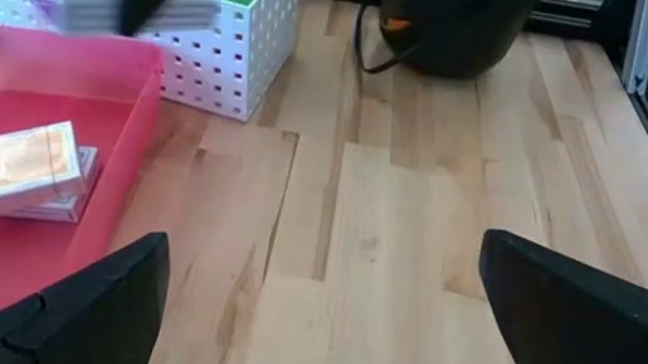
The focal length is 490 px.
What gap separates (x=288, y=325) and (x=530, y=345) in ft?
0.851

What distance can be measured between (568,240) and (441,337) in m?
0.157

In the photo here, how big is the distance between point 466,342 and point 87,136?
0.357 m

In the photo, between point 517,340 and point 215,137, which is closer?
point 517,340

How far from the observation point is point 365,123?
0.491m

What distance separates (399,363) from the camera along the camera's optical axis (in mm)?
330

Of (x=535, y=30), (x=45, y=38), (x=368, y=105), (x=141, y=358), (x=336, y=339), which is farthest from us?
(x=535, y=30)

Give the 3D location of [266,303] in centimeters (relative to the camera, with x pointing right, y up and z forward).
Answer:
(-4.1, -8.6, 34.4)

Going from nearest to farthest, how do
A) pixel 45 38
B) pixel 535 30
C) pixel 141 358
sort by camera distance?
pixel 141 358
pixel 45 38
pixel 535 30

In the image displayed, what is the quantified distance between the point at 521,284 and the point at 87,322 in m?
0.076

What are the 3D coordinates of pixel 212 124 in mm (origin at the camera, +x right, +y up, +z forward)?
(-108, 55, 458)

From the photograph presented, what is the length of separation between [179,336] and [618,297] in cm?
29.2

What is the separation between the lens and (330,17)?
621mm

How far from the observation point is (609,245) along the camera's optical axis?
427 millimetres

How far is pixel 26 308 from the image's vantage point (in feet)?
0.219

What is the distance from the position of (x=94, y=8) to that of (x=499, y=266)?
221 millimetres

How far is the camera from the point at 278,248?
37.6cm

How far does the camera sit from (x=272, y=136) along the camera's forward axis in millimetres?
458

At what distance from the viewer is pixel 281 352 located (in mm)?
322

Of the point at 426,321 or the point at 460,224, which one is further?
the point at 460,224

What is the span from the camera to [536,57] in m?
0.621

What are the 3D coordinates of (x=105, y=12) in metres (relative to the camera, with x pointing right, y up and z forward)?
(-0.111, 0.086, 0.233)

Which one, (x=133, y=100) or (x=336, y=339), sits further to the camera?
(x=133, y=100)
